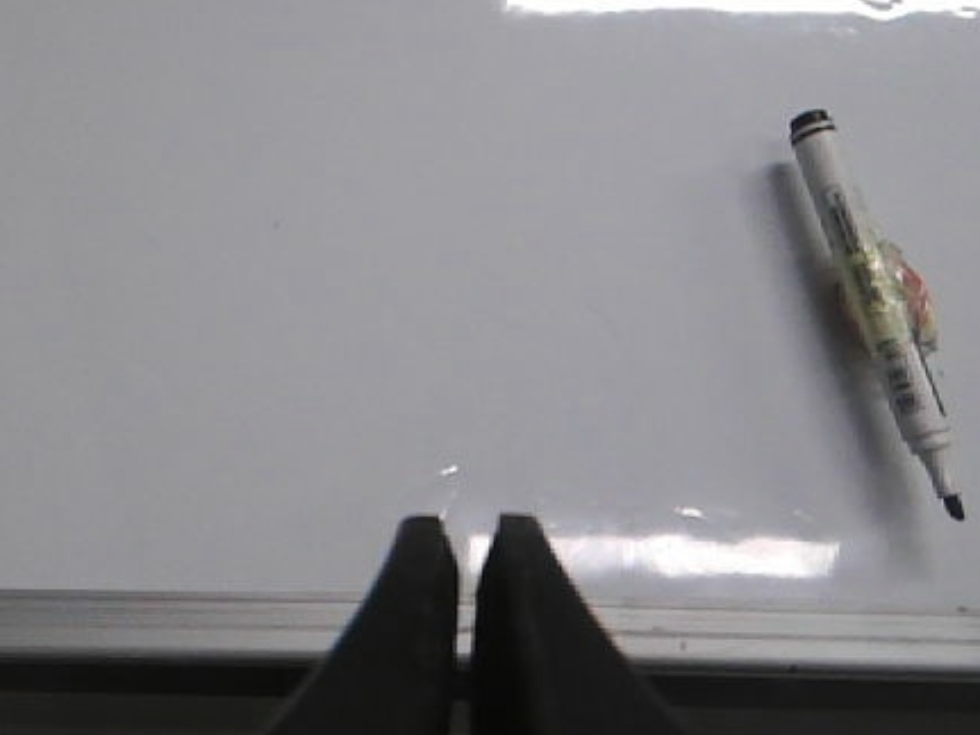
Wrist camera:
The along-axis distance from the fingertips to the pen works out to 0.24 meters.
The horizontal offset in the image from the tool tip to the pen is 0.13 meters right.
